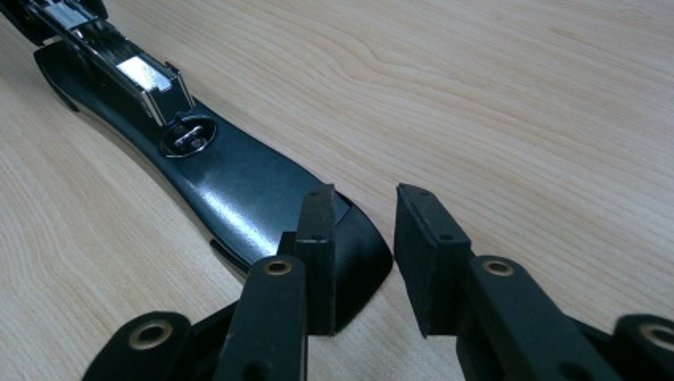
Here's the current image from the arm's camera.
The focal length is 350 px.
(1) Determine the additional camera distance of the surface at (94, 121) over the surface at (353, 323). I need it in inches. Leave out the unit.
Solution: 2.6
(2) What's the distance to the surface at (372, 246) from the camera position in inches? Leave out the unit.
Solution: 5.2
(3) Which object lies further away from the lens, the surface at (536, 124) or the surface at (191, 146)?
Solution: surface at (536, 124)
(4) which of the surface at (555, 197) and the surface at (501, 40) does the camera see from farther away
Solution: surface at (501, 40)
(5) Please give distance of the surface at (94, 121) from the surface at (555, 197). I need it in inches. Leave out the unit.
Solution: 9.5
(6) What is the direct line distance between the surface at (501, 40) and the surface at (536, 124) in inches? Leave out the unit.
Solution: 3.2
